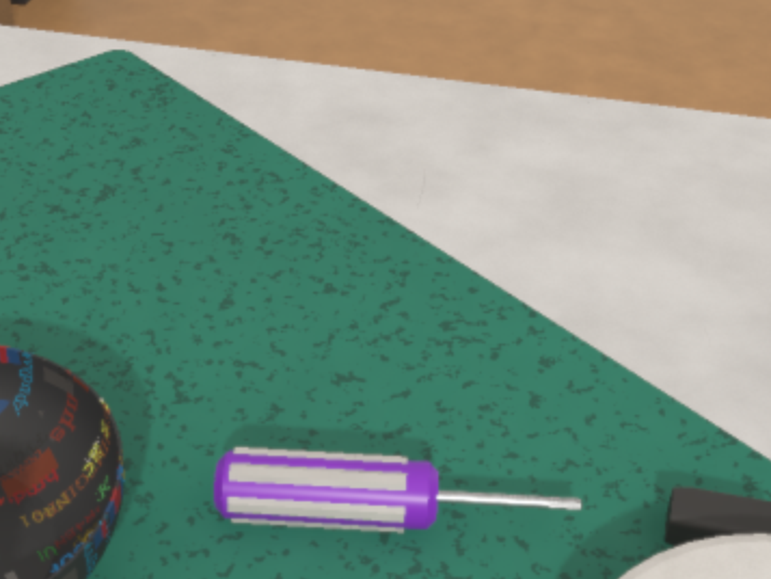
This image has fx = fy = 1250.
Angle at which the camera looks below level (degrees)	36°
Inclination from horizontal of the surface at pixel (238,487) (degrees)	54°
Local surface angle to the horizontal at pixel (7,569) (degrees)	0°
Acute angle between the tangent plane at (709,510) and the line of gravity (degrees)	88°
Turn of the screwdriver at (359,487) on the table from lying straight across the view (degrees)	3°
